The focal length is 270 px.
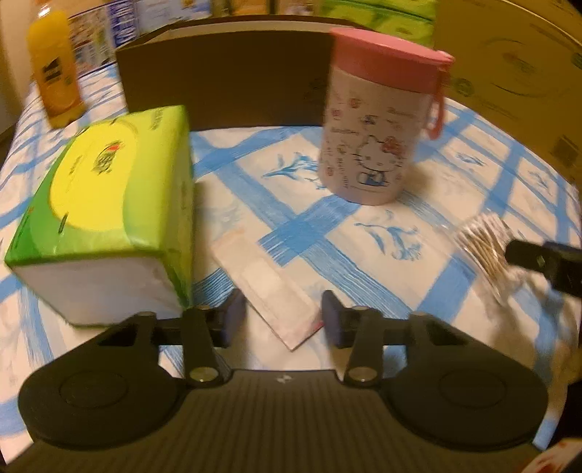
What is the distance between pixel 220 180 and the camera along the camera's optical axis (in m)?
0.24

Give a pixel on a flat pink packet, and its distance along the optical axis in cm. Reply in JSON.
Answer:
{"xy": [269, 291], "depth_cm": 16.7}

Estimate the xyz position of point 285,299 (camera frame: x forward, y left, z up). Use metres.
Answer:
(0.165, -0.001, -0.043)

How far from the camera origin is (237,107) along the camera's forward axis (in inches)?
11.20

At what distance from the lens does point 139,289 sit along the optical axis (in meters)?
0.12

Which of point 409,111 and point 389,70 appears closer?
point 389,70

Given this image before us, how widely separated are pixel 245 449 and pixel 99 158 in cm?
15.7

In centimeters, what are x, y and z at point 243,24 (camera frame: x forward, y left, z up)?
(38.2, 7.3, 37.0)

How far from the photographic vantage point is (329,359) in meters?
0.14

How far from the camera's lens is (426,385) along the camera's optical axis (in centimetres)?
4.9

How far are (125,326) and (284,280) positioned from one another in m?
0.11

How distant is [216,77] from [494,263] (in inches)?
12.57

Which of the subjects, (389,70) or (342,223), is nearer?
(389,70)

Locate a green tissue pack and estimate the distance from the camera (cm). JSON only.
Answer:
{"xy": [106, 215], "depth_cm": 10.2}

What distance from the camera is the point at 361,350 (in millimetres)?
70

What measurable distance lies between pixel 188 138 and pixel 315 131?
165 millimetres

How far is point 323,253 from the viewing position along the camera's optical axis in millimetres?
194

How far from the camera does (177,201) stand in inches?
5.53

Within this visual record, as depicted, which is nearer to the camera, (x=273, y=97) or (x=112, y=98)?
(x=273, y=97)
